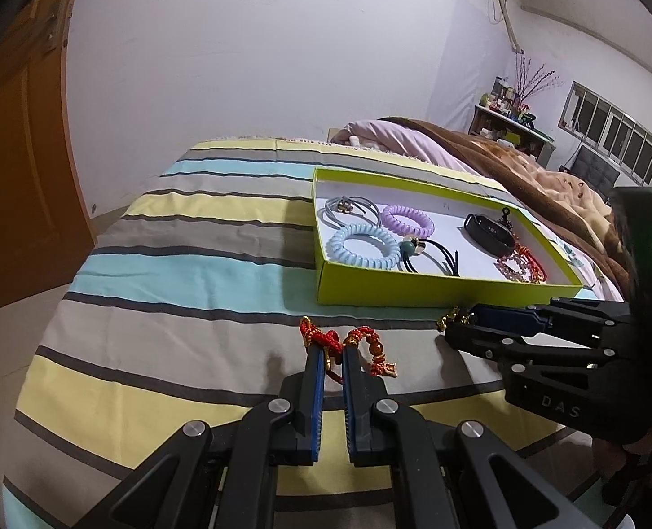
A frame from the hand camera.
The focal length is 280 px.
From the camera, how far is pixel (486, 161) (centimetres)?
64.0
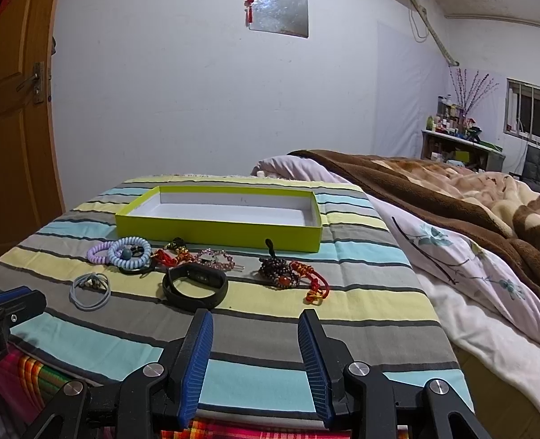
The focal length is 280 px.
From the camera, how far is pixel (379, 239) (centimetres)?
37.1
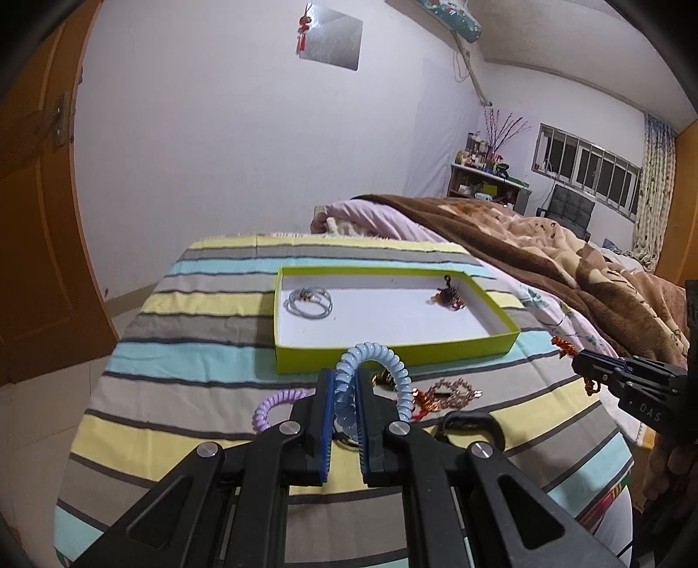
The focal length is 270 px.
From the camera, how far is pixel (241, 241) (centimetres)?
47.2
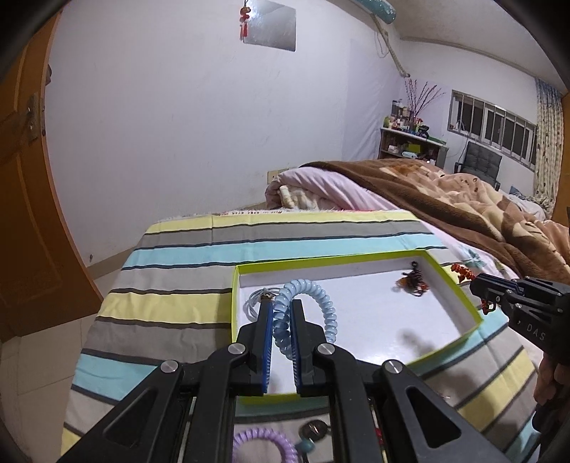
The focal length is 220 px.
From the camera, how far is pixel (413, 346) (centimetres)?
19.0
